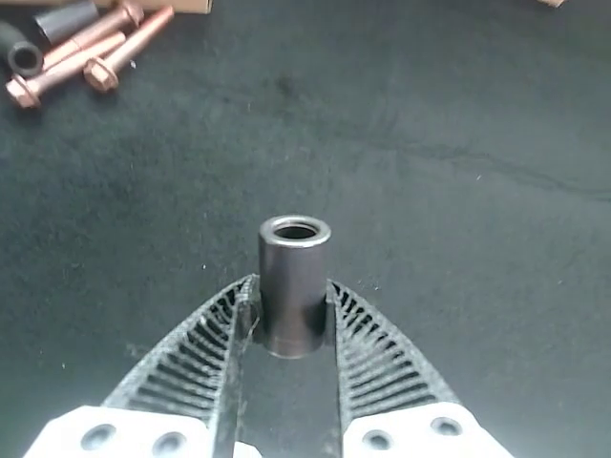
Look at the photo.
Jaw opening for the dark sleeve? My estimate is 0.8 inches.
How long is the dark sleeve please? Around 1.7 inches long.
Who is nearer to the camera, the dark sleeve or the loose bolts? The dark sleeve is nearer the lens.
